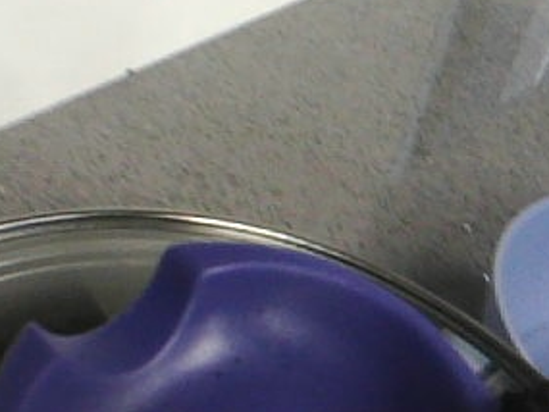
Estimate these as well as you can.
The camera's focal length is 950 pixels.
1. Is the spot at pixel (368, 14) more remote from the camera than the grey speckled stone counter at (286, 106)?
yes
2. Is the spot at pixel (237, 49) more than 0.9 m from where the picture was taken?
no
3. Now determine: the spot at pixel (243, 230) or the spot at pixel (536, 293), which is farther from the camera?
spot at pixel (536, 293)
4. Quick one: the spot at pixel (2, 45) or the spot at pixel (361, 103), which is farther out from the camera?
spot at pixel (361, 103)
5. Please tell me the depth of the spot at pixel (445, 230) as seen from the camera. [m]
0.448
